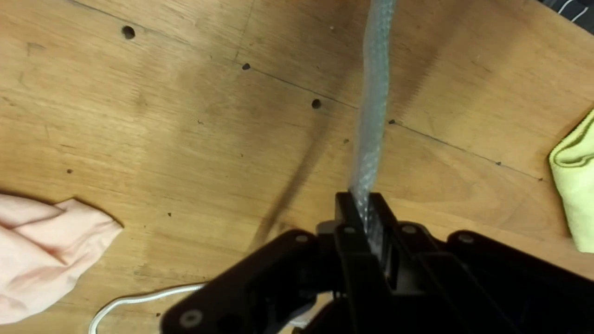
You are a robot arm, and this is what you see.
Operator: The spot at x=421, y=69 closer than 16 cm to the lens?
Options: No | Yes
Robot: No
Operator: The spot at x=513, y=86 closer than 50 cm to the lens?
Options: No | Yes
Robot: Yes
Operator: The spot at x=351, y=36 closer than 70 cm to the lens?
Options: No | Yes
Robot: Yes
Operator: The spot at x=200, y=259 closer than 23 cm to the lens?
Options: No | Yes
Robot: No
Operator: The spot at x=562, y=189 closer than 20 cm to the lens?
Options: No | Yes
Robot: No
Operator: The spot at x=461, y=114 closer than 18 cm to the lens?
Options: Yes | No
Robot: No
